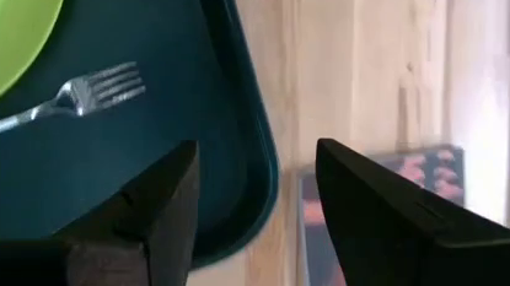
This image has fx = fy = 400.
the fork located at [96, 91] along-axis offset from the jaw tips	7.1 inches
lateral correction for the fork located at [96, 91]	Left
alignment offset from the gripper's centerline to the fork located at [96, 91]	4.2 inches to the left, 2.1 inches down
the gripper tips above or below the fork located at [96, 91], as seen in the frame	Below
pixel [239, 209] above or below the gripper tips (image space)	Below
